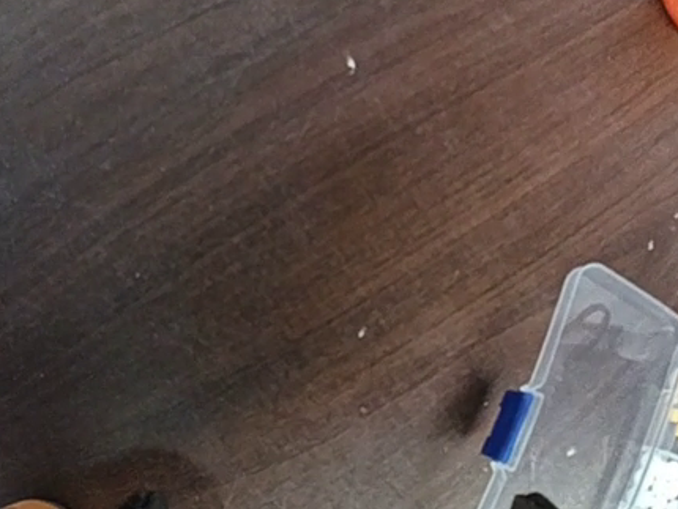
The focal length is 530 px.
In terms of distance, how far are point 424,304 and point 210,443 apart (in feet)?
0.315

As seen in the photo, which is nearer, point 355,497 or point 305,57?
point 355,497

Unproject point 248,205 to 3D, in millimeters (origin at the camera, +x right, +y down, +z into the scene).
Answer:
(-35, -19, 204)

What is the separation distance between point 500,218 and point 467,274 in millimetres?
27

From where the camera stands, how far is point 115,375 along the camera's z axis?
19.0cm

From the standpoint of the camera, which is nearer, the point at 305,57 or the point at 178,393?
the point at 178,393

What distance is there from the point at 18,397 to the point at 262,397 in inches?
4.13

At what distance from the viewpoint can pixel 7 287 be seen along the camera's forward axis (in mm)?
197

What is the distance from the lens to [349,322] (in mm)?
196

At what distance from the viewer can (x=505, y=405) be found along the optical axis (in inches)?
6.73

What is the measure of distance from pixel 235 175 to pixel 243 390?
3.28 inches

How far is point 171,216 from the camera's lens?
0.203m

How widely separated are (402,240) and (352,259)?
2.1 cm

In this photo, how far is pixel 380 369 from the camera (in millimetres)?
192

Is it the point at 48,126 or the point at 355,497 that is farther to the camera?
the point at 48,126

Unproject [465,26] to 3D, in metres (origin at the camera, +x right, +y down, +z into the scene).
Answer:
(0.058, -0.104, 0.223)

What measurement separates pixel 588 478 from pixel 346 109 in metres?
0.180

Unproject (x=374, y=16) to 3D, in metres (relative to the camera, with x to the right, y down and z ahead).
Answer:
(0.016, -0.107, 0.223)

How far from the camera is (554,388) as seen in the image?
190 mm

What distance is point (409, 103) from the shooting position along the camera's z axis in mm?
214

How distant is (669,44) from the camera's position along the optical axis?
0.224 m
